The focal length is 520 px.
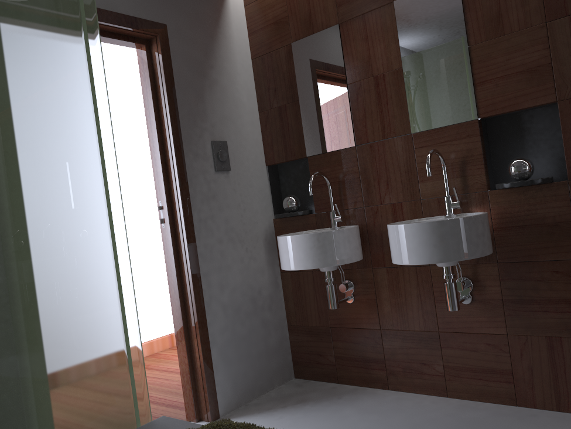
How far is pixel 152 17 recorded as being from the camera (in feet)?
8.38

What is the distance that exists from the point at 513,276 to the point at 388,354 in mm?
768

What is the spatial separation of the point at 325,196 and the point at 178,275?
89 cm

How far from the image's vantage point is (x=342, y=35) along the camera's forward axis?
267 cm

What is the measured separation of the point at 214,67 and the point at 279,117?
18.0 inches

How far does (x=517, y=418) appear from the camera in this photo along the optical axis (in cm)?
216

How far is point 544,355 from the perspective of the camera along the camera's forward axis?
2.18 meters

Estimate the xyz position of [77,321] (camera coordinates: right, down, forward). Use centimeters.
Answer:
(-53, 27, 133)

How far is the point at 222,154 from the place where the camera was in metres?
2.79

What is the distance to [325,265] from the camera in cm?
242

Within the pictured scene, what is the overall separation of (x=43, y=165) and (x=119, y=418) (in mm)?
693

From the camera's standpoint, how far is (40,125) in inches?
51.5

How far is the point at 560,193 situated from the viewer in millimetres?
2093

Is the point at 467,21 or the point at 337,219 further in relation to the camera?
the point at 337,219

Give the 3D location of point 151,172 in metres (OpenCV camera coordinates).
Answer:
(-1.13, -0.35, 4.37)

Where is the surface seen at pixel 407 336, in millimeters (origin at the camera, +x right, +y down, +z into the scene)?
(606, 605, 2585)

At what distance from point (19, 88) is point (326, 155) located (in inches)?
69.1

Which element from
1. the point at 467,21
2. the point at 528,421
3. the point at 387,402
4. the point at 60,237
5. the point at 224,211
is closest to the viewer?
the point at 60,237

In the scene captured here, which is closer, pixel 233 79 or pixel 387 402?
pixel 387 402

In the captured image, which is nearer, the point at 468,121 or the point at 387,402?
the point at 468,121

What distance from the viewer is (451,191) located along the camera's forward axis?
238cm

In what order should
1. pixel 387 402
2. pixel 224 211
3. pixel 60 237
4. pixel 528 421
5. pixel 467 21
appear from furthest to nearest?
1. pixel 224 211
2. pixel 387 402
3. pixel 467 21
4. pixel 528 421
5. pixel 60 237

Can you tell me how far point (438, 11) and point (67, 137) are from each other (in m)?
1.75
